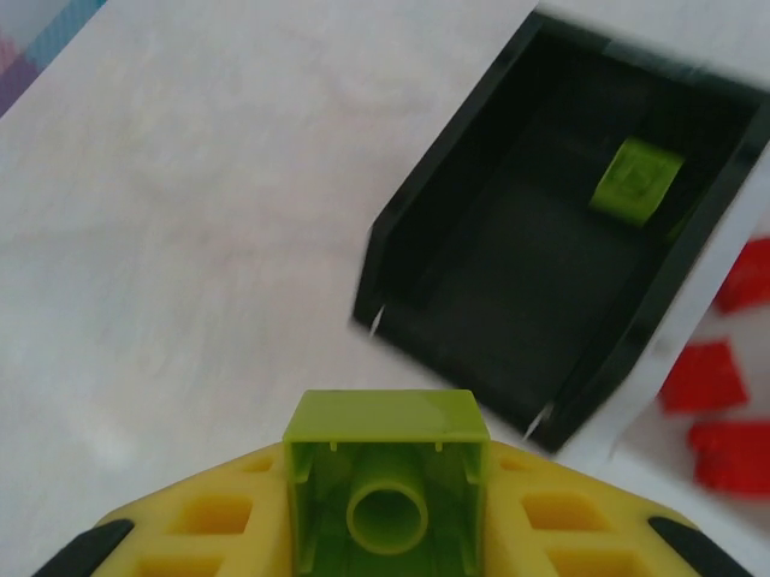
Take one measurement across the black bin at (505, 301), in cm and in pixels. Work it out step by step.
True size ≈ 17.7 cm
Opposite edges: (447, 377), (663, 56)
Apparent size = sqrt((663 - 447)^2 + (377 - 56)^2) = 387 px
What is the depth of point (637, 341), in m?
0.178
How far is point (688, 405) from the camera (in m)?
0.219
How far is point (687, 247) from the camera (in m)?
0.185
